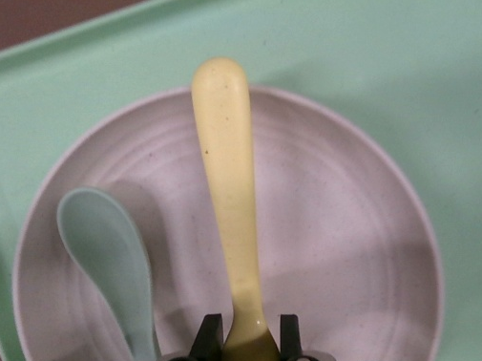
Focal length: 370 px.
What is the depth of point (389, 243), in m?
0.181
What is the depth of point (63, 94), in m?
0.186
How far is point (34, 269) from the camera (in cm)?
17.2
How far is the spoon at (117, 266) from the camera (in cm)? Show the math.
Physical span ≈ 8.0 cm
Opposite edges: (75, 189), (157, 340)
Span in the image = √((157 − 75)² + (340 − 189)²) = 172 px
Distance from the camera = focal length × physical span / span in the image = 370 × 8.0 / 172 = 17.2 cm
